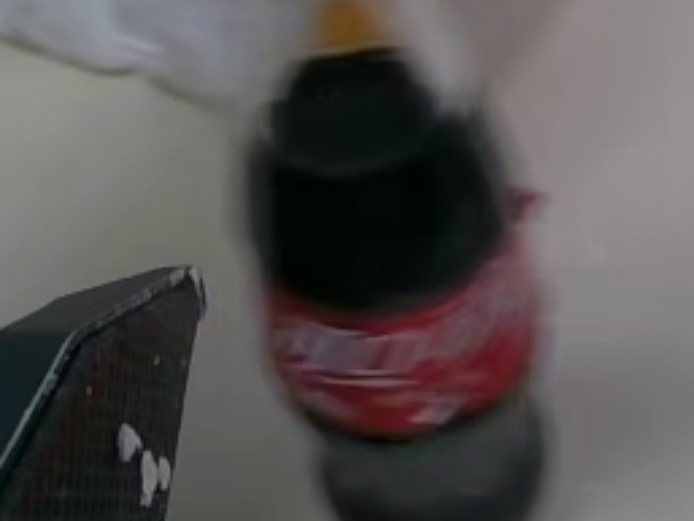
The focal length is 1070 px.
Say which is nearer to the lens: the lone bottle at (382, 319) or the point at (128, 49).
the lone bottle at (382, 319)
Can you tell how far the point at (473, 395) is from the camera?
190 mm
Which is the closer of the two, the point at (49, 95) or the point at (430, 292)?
the point at (430, 292)
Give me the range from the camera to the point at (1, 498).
64 mm
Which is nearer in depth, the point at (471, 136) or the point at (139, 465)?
the point at (139, 465)
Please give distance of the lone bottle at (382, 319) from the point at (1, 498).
112 mm
